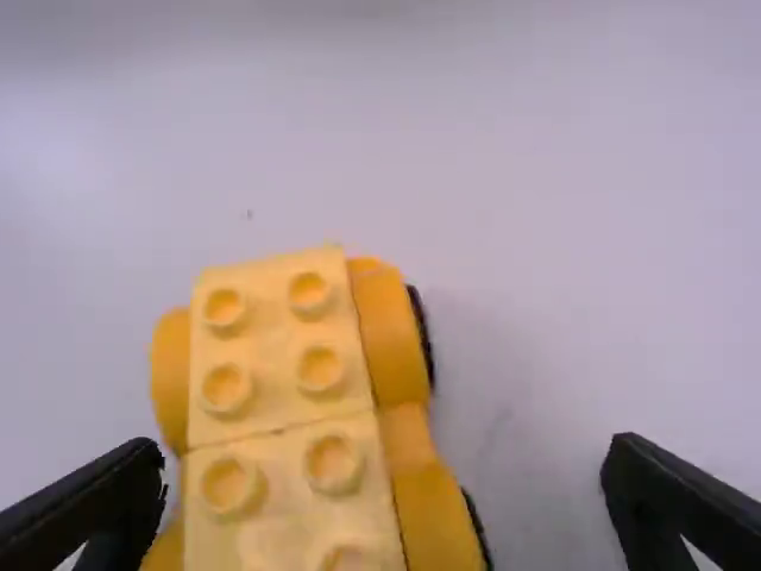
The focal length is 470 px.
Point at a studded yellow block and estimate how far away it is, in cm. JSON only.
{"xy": [294, 499], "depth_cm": 7.0}
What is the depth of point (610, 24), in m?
0.210
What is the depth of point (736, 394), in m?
0.114
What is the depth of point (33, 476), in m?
0.116
